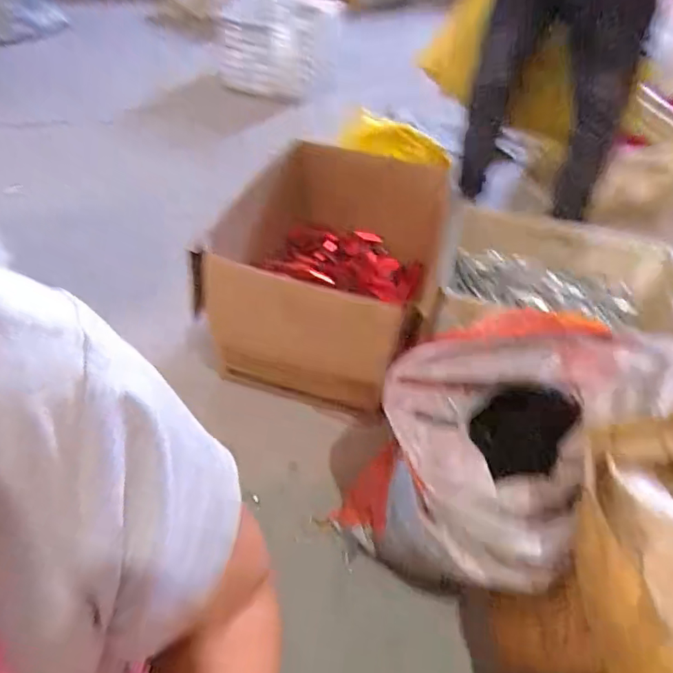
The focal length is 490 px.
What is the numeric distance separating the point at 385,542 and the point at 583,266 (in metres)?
0.92

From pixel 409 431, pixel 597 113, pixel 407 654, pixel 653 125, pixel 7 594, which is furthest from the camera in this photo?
pixel 653 125

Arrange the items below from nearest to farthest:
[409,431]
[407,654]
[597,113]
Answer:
[409,431] → [407,654] → [597,113]

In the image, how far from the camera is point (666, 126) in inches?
85.89

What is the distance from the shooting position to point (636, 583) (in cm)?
52.9

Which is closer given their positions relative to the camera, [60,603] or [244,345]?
[60,603]

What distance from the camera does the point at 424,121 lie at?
215.3 cm

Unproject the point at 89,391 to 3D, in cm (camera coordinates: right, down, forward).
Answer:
(-8.7, 1.9, 17.3)

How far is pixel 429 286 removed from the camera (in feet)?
4.47

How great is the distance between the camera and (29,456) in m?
0.16

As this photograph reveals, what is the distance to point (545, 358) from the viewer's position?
0.77 meters

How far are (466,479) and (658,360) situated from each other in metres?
0.36

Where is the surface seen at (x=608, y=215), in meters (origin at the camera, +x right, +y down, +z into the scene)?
(0.925, -0.411, 1.670)

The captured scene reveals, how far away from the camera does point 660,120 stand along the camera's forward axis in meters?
2.15

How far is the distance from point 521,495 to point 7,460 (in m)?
0.72

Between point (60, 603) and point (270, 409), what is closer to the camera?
point (60, 603)

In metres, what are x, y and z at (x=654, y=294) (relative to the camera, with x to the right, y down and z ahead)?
(0.830, -0.109, 1.281)

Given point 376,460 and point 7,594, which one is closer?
point 7,594

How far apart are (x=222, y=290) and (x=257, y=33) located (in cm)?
203.2

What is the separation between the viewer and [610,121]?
149.5 centimetres

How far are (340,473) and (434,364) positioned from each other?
454mm

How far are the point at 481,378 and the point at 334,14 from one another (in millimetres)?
2286

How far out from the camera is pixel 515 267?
4.161 feet
